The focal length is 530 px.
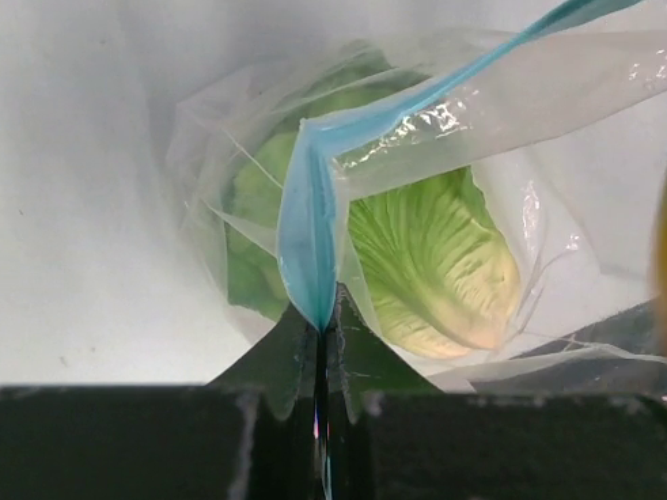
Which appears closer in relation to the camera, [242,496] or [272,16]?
[242,496]

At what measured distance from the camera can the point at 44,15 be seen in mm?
246

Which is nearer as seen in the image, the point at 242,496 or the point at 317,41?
the point at 242,496

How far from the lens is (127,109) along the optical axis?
0.267 m

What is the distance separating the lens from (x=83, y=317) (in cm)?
27.7

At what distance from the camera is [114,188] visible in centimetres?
27.1

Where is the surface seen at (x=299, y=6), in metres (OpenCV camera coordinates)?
(-0.019, -0.136, 0.288)

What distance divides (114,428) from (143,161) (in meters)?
0.262

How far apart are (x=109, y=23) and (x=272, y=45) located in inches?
3.28

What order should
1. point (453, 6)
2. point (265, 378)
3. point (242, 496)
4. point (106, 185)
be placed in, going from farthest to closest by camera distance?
point (453, 6)
point (106, 185)
point (265, 378)
point (242, 496)

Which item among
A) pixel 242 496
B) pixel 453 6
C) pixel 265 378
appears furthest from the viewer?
pixel 453 6

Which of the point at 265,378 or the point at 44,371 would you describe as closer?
the point at 265,378

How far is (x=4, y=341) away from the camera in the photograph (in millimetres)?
264

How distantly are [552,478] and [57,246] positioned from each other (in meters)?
0.280

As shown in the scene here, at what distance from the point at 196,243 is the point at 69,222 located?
0.064 meters

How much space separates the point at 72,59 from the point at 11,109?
3.8 cm

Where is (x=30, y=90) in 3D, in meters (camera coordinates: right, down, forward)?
(-0.146, -0.077, 0.250)

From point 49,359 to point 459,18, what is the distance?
1.003 ft

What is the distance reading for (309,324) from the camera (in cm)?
11.2

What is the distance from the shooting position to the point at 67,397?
3.5 centimetres

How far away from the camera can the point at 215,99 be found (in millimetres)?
282

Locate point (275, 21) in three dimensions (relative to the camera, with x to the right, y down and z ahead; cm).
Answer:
(-3.2, -12.6, 28.5)

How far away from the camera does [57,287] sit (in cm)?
26.9
